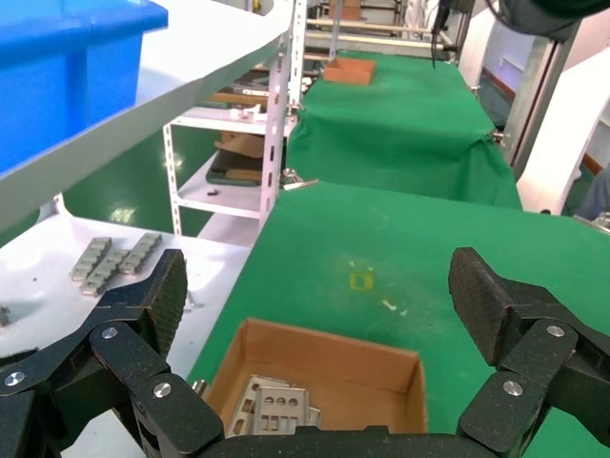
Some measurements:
How far is it from the surface at (157, 337) over to the surface at (505, 410) in centimetres?
9 centimeters
How far away from the viewer does the surface at (505, 410) sit in centimetres?
8 centimeters
What's nearer the camera in this picture, the surface at (12, 286) or the surface at (288, 431)?
the surface at (288, 431)
the depth at the surface at (559, 93) in centimetres?
156 centimeters
Is the surface at (210, 41) nearer to the camera than the surface at (157, 337), or the other way round?
the surface at (157, 337)
